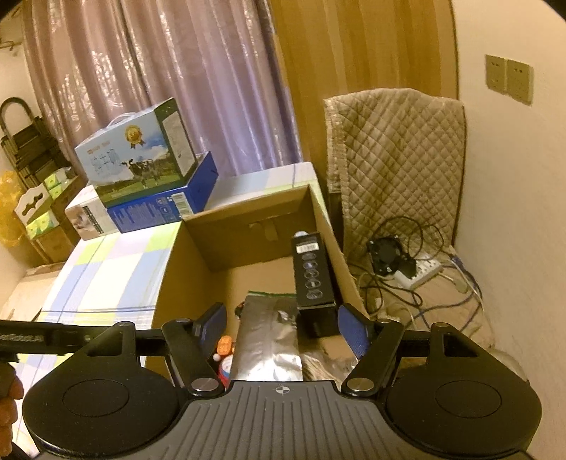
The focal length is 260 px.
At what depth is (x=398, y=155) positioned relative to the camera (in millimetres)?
653

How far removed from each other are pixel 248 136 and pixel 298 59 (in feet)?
3.25

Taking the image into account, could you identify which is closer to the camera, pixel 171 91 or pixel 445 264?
pixel 445 264

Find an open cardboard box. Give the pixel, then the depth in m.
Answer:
[169,283], 0.320 m

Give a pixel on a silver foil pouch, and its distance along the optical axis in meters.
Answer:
(269, 340), 0.283 meters

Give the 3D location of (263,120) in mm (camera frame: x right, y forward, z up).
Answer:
(-112, 1428, 729)

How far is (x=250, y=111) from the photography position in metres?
1.39

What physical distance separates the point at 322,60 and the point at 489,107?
17.78 inches

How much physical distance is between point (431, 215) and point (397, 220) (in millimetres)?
119

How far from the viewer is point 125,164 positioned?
0.54 m

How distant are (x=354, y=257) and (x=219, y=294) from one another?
1.752ft

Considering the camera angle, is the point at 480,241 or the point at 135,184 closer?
the point at 135,184

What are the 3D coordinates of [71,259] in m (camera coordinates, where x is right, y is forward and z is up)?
(-0.675, 0.649, -0.046)

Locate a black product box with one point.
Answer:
[313, 272]

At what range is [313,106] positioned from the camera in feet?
2.10

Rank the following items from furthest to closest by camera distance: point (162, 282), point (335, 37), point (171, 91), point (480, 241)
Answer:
point (171, 91), point (480, 241), point (335, 37), point (162, 282)

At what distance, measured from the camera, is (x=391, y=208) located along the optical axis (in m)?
0.75

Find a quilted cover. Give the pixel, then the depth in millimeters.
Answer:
[396, 159], 661 millimeters

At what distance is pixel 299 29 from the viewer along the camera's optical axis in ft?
1.64

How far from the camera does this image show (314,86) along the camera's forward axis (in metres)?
0.60

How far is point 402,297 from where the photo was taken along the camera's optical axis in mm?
715
